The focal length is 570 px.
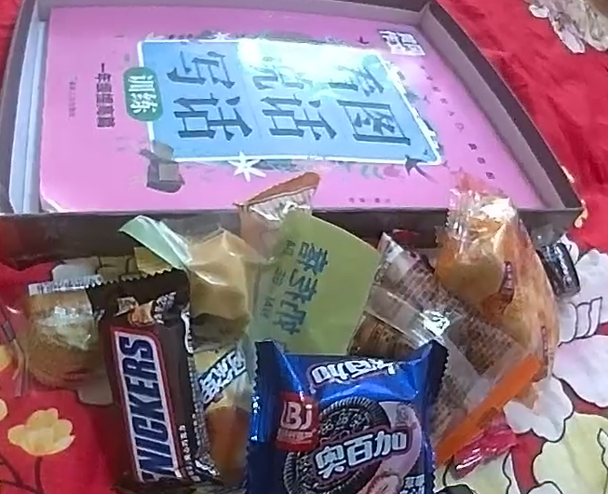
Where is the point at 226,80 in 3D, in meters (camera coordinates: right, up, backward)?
(-0.043, 0.100, -0.333)

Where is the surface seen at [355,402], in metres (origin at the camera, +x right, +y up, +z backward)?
(0.018, -0.050, -0.183)

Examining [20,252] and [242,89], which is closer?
[20,252]

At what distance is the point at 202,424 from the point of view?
187 millimetres

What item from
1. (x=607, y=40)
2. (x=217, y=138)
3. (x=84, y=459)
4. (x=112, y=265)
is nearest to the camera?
(x=84, y=459)

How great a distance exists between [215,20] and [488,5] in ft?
0.908

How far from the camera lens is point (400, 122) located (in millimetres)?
351

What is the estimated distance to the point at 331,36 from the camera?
39.6cm

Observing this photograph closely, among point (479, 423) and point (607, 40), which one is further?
point (607, 40)

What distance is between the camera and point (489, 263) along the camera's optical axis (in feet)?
0.740

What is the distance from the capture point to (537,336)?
24.0cm

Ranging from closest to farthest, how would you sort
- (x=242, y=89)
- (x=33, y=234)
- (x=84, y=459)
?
(x=84, y=459), (x=33, y=234), (x=242, y=89)

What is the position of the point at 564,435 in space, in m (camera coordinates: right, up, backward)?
(0.126, -0.082, -0.240)

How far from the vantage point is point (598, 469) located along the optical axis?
229 mm

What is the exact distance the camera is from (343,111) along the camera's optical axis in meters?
0.341

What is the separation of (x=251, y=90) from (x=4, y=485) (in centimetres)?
25.1

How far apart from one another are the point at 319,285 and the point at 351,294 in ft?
0.047

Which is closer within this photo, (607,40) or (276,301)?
(276,301)

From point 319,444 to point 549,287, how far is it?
153 mm

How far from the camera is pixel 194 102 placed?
1.029 ft

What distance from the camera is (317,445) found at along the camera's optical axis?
0.178m

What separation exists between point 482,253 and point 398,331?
0.160 feet

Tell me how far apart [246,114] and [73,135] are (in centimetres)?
9.6
